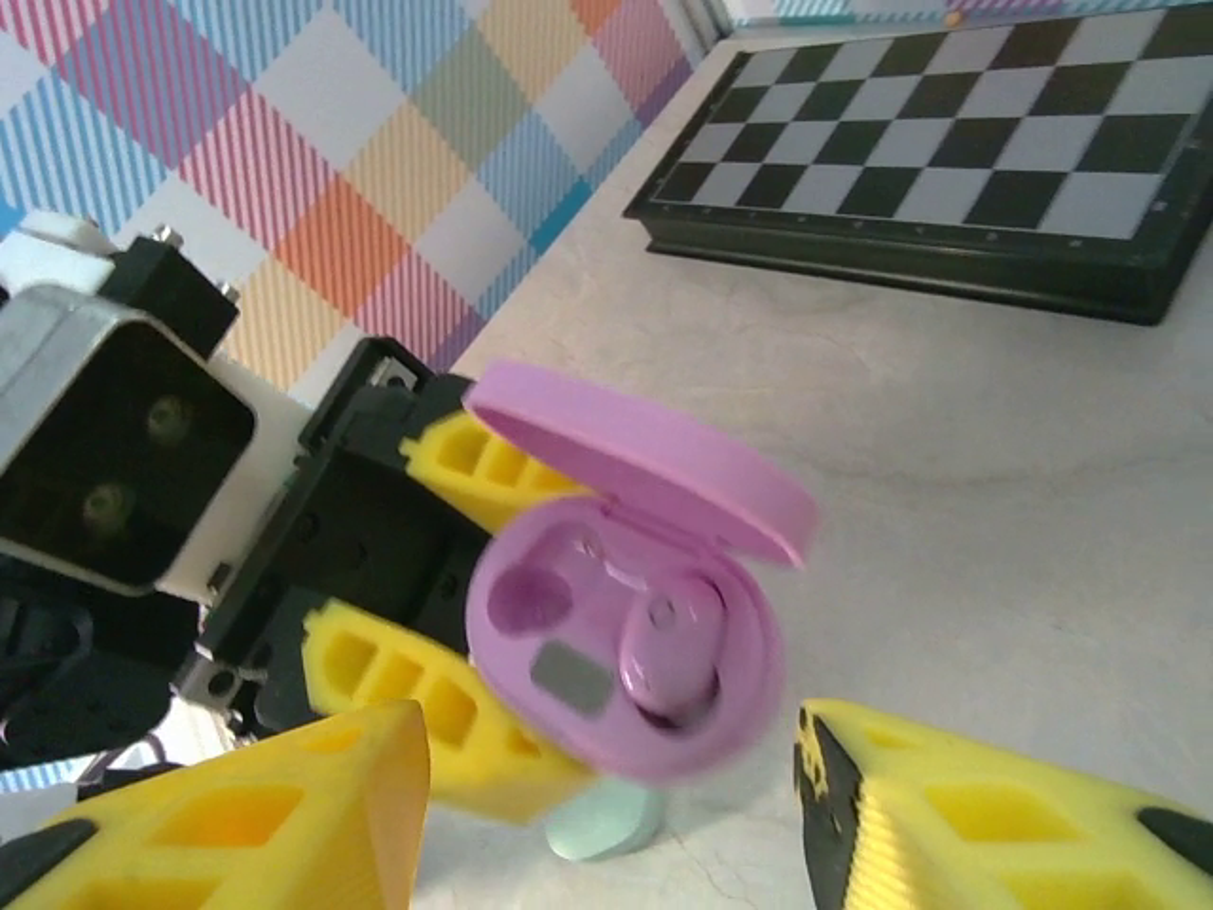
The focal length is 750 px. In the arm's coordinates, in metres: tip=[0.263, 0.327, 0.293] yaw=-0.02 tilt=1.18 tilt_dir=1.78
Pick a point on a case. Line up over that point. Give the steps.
Case: pixel (626, 645)
Where the gripper would land: (684, 780)
Offset right in the picture ≈ -0.005 m
Offset up in the picture ≈ 0.019 m
Picture right, in the arm's axes = (cos(yaw), sin(yaw)) = (cos(-0.02), sin(-0.02)) = (1.000, -0.020)
Picture up, in the arm's axes = (-sin(yaw), cos(yaw)) = (0.020, 1.000)
Move = offset right * picture right + offset up * picture up = -0.005 * (1.000, -0.020) + 0.019 * (0.020, 1.000) = (-0.005, 0.019) m
Goal = tip + move = (0.263, 0.327) + (-0.005, 0.019) = (0.258, 0.346) m
Length of the move = sqrt((-0.005)^2 + 0.019^2) = 0.01965 m
Already lined up (within 0.02 m)? 0.01965 < 0.02, so yes
